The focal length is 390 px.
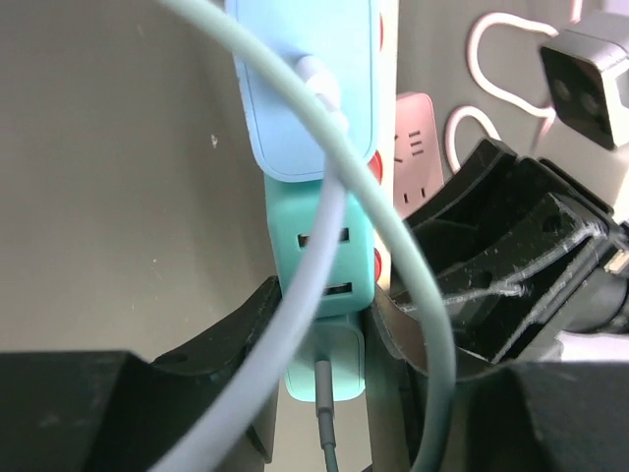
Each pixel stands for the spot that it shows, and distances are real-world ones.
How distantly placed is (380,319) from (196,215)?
139 mm

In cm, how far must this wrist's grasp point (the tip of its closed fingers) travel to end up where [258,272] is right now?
9.8

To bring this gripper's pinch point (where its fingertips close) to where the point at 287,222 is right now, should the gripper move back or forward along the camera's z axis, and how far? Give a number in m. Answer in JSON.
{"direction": "back", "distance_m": 0.047}

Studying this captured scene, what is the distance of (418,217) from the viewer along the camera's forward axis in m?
0.200

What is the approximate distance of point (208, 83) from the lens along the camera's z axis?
196mm

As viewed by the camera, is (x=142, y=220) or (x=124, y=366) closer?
(x=124, y=366)

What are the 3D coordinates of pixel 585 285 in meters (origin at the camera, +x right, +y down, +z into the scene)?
(0.107, 0.020, 0.152)

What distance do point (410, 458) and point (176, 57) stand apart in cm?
19.1

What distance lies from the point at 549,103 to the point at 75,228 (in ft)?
1.537

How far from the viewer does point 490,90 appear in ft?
1.137

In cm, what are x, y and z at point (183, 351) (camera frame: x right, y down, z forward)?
(-2.8, 2.4, 7.8)

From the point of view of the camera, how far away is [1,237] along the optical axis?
157mm

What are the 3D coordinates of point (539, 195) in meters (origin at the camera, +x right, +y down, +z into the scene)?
(0.097, -0.018, 0.168)

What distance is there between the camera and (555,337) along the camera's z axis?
173mm

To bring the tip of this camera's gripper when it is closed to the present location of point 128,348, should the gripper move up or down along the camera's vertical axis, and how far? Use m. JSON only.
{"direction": "down", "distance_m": 0.039}

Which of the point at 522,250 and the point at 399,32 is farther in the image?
the point at 399,32

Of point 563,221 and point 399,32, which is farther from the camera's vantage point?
point 399,32

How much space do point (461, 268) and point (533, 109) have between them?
12.76 inches

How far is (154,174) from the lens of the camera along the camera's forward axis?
0.621ft

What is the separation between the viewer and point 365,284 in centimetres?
11.3

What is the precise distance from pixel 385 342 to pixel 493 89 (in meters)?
0.340

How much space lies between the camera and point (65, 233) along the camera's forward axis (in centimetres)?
17.1

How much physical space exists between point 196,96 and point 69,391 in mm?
186

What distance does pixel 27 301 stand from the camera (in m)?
0.168

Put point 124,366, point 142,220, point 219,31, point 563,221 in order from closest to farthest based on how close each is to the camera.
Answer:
point 124,366 < point 219,31 < point 563,221 < point 142,220

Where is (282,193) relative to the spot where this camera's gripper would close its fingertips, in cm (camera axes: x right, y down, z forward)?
(-1.1, -3.1, -4.8)

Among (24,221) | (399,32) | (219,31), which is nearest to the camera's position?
(219,31)
